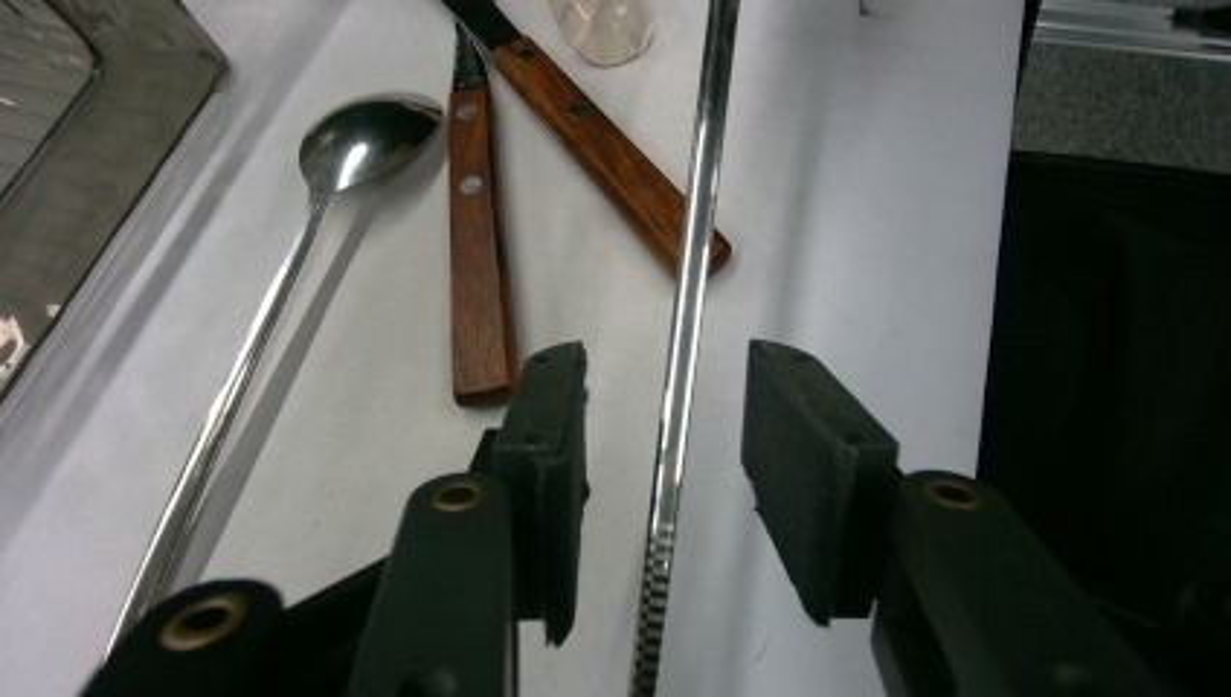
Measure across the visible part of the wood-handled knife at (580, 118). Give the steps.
Actual size ≈ 1.4 cm
Endpoints: (559, 137), (596, 105)
Size in pixels = √((596 − 559)² + (137 − 105)²) = 49 px
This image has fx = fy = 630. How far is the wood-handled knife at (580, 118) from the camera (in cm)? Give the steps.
Depth = focal length × actual size ÷ size in pixels = 630 × 1.4 ÷ 49 = 18.0 cm
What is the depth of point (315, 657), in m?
0.061
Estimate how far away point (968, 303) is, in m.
0.155
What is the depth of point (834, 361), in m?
0.153
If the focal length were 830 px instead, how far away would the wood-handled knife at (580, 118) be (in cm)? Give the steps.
Depth = focal length × actual size ÷ size in pixels = 830 × 1.4 ÷ 49 = 23.7 cm
